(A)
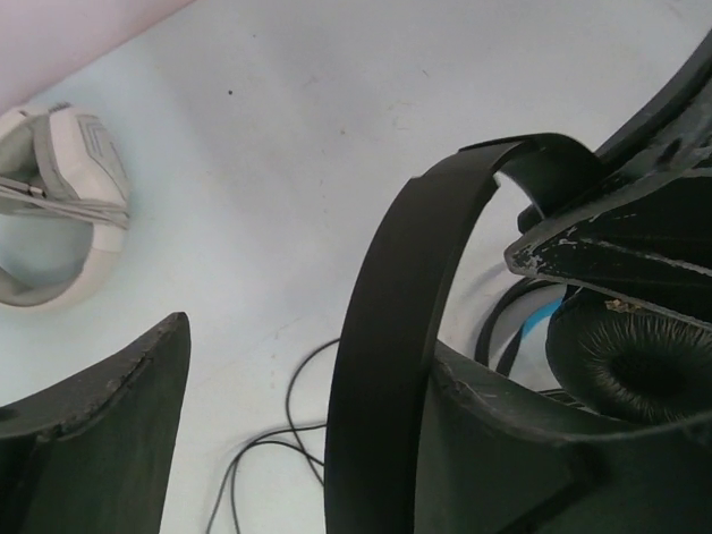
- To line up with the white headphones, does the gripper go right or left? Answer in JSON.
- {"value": "left"}
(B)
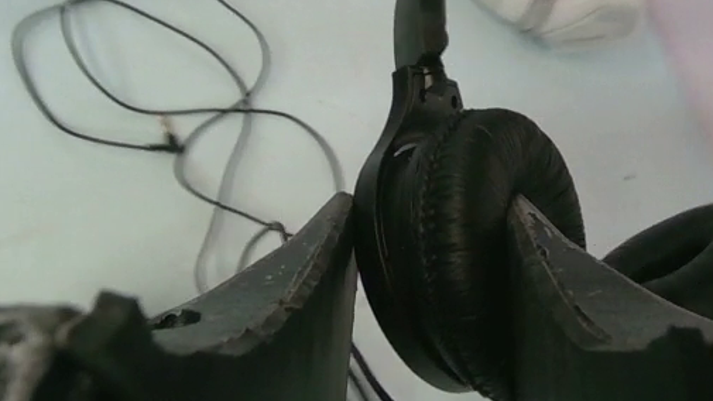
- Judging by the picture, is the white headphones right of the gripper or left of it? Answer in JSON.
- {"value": "right"}
